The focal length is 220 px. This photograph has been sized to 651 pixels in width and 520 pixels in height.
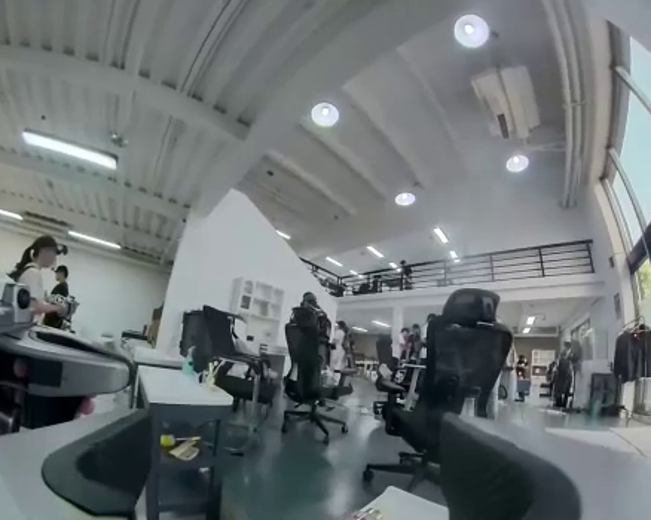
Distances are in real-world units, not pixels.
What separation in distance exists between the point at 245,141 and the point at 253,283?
2733 millimetres

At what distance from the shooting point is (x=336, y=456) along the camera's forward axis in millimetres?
1327

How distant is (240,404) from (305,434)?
956 millimetres

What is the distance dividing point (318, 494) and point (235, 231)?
4.144 metres

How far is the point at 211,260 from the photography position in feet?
11.356

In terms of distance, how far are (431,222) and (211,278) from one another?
628.3 cm

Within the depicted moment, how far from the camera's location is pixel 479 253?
5940 mm

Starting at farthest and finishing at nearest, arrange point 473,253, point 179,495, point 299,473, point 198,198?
point 473,253 → point 198,198 → point 299,473 → point 179,495

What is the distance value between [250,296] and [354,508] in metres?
3.684

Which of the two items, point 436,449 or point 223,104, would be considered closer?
point 436,449

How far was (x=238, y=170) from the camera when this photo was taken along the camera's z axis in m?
2.152

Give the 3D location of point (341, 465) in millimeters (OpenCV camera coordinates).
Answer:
(169, 1423, 1194)

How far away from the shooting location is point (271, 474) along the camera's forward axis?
0.948m

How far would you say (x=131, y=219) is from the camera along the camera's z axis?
3402 mm

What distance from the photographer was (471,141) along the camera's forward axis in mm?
4974

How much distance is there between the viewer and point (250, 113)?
183.5cm

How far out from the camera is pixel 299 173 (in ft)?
21.963

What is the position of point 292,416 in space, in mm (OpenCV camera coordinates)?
(-309, 1632, 1979)

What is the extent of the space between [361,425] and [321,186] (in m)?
6.638

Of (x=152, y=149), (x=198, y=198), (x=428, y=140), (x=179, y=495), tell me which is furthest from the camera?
(x=428, y=140)

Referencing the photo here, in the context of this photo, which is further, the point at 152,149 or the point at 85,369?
the point at 152,149

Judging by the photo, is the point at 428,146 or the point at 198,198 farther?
the point at 428,146

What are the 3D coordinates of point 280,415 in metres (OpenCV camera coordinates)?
(-0.462, 1.709, 2.079)
